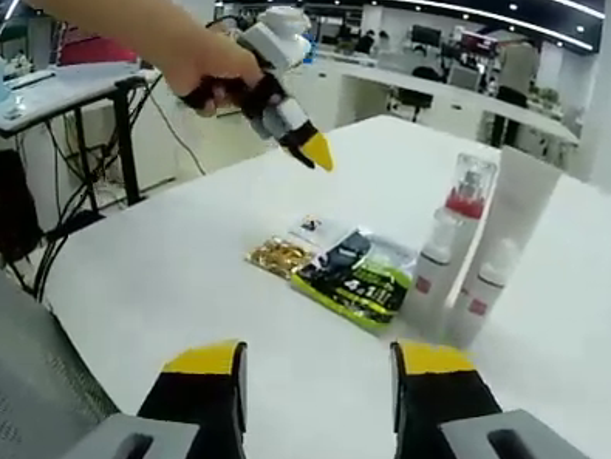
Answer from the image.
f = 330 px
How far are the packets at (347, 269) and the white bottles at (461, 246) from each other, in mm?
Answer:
Around 142 millimeters.
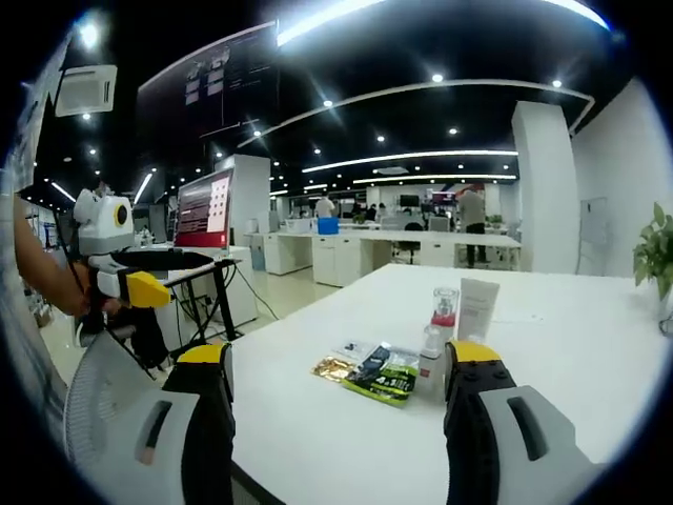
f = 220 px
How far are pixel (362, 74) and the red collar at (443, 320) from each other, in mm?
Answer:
Around 2998 millimeters.
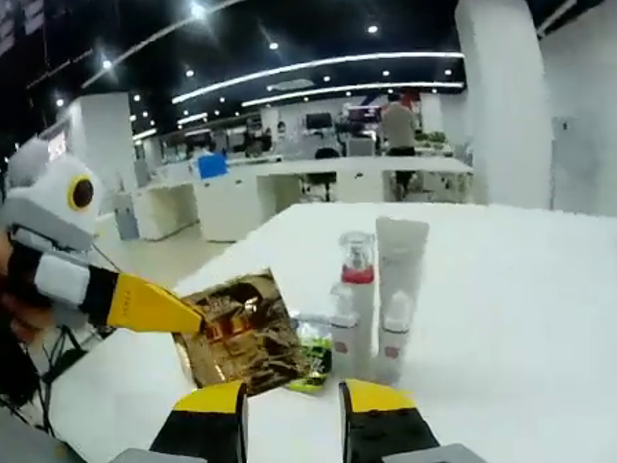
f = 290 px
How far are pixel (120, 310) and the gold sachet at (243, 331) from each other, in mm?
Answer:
Around 65 millimeters.
